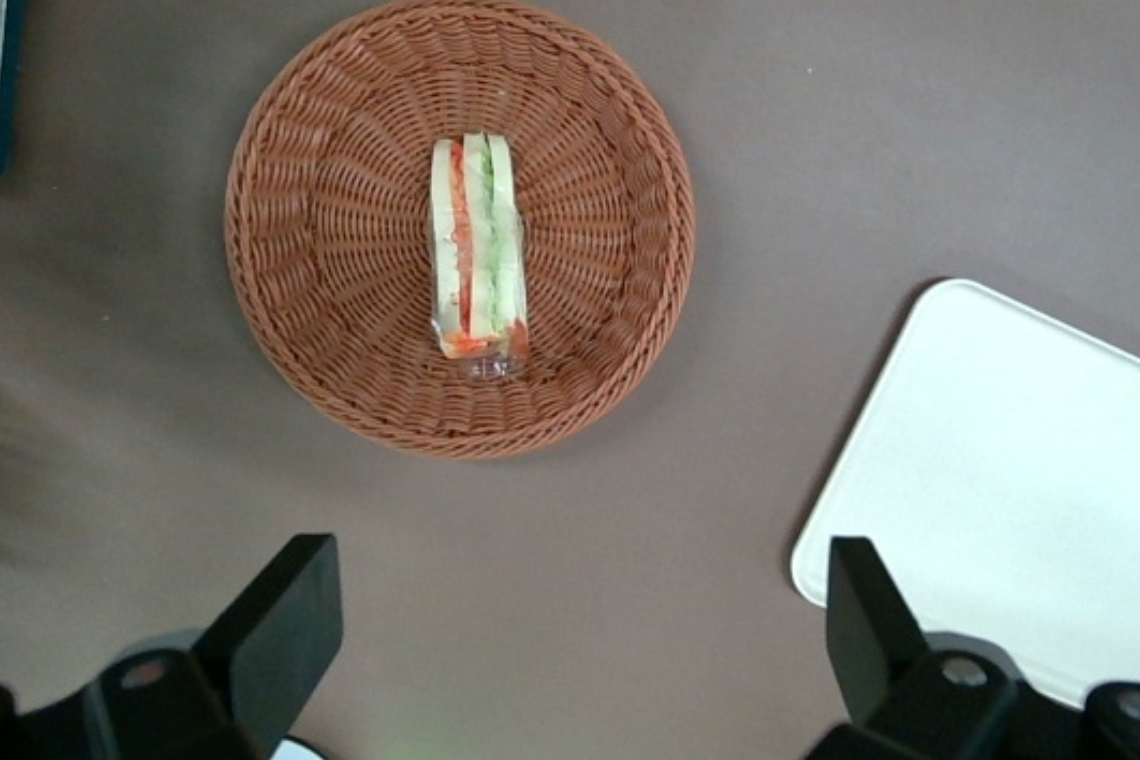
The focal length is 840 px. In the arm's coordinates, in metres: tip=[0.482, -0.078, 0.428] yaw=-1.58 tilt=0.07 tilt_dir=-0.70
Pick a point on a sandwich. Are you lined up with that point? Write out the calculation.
Sandwich: pixel (477, 243)
Where the gripper would land: (604, 288)
Error right in the picture: about -0.074 m
Error up in the picture: about 0.037 m
Picture right, in the arm's axes = (cos(yaw), sin(yaw)) = (cos(-1.58), sin(-1.58)) = (-0.009, -1.000)
Picture up, in the arm's axes = (-sin(yaw), cos(yaw)) = (1.000, -0.009)
Move = error right * picture right + error up * picture up = -0.074 * (-0.009, -1.000) + 0.037 * (1.000, -0.009) = (0.038, 0.074) m
Target = tip + move = (0.482, -0.078) + (0.038, 0.074) = (0.520, -0.004) m
Length of the move = sqrt(0.038^2 + 0.074^2) = 0.083 m
Lined up (within 0.02 m)? 0.083 >= 0.02, so no
